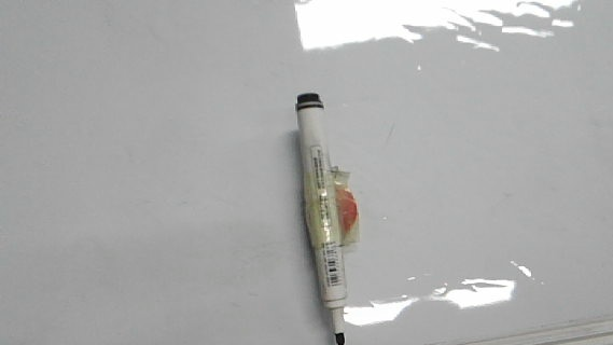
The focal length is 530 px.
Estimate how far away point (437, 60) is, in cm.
31.9
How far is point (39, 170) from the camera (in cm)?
29.8
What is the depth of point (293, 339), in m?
0.30
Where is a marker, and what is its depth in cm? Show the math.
Pixel: (319, 185)
Endpoints: (306, 221), (338, 217)
Apparent size = √((338 - 306)² + (221 - 217)²) = 32 px
True size ≈ 1.8 cm
Distance from the camera = focal length · true size / apparent size = 530 · 1.8 / 32 = 29.8 cm
